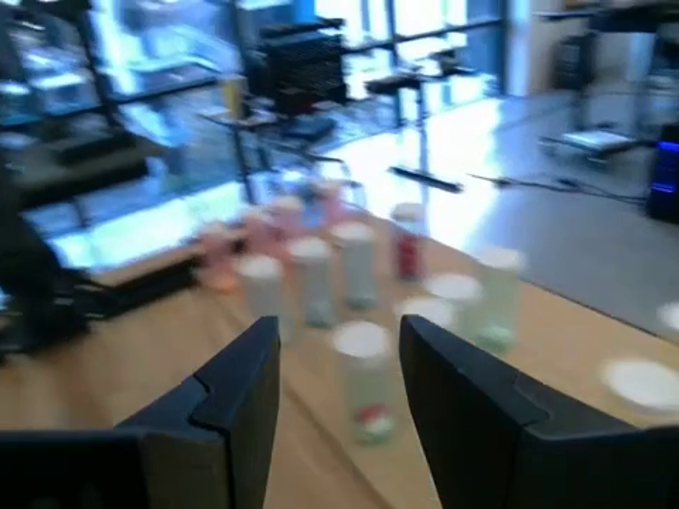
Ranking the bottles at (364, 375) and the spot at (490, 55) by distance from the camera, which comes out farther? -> The spot at (490, 55).
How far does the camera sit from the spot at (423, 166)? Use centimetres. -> 351.6 cm.
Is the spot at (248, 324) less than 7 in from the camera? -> No.
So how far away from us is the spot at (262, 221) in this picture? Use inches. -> 15.5 in.
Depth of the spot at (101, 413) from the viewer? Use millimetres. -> 485 mm.
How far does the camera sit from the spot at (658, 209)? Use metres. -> 2.461 m.
